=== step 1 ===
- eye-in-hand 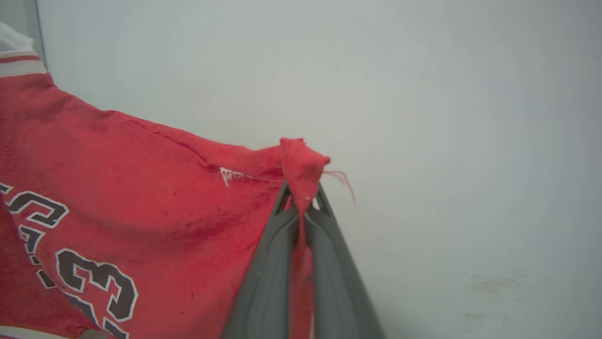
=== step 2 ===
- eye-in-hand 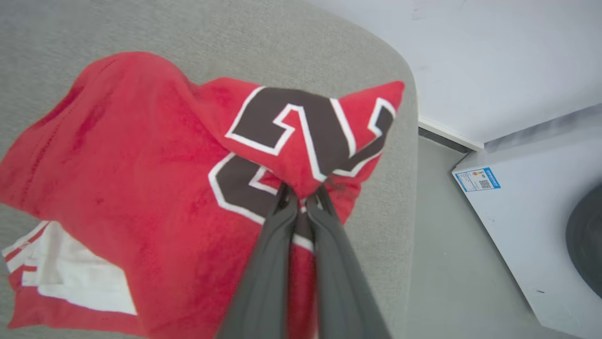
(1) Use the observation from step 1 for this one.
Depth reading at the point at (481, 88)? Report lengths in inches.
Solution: It's about 13.9 in away.
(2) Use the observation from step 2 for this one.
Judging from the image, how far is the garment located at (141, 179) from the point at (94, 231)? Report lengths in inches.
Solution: That's roughly 1.7 in.
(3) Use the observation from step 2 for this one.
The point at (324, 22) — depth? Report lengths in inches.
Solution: Close to 11.6 in.
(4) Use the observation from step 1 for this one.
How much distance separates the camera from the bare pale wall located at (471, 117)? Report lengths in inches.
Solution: Approximately 14.8 in.
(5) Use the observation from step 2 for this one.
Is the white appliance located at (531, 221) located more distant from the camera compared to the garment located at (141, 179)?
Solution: yes
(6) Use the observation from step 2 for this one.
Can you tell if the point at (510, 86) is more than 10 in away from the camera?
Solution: yes
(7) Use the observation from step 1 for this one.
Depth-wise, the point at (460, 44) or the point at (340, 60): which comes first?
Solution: It's the point at (460, 44).
